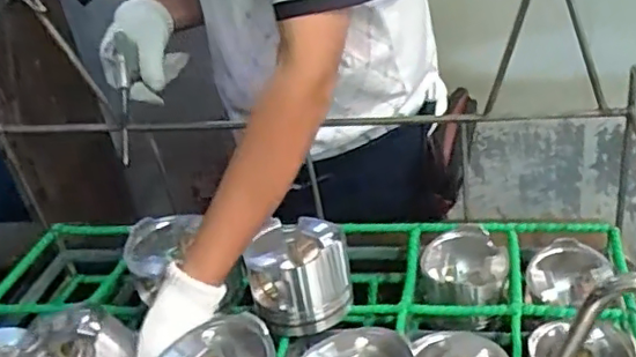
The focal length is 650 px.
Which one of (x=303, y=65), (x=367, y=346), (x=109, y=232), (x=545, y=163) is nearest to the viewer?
(x=367, y=346)

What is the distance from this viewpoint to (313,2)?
2.186 feet

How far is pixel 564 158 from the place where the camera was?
1.361 m

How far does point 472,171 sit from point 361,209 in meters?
0.586

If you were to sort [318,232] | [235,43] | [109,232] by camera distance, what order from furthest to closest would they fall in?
[109,232]
[235,43]
[318,232]

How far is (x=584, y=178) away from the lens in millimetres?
1382

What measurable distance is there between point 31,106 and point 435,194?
64.3cm

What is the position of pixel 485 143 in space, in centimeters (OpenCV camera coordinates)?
(36.5, -7.6, 139.6)

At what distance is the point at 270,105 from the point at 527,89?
0.753m

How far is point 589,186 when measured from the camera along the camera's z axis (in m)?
1.391

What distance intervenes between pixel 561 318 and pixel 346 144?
363 mm

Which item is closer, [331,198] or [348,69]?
[348,69]

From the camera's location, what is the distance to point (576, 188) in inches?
55.18

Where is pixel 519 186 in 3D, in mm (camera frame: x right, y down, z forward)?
(454, 19, 1428)

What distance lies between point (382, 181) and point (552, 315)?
31.3cm

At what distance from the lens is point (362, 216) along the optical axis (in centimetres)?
93.6

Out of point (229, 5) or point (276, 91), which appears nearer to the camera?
point (276, 91)

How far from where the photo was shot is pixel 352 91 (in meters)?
0.835

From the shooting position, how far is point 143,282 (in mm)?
772

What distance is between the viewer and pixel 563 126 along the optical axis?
131.9 centimetres

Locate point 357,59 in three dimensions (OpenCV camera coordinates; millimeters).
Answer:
(50, -145, 802)

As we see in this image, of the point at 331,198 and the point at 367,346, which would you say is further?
the point at 331,198
